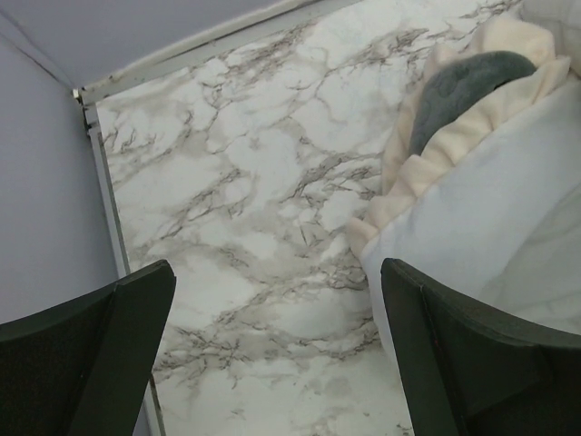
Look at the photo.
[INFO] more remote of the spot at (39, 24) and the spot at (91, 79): The spot at (91, 79)
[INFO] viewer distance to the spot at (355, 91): 17 in
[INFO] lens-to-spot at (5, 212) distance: 13 in
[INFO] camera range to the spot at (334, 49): 17 in
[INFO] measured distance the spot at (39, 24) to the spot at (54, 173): 7 in
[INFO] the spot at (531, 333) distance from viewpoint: 3 in
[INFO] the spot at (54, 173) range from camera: 16 in
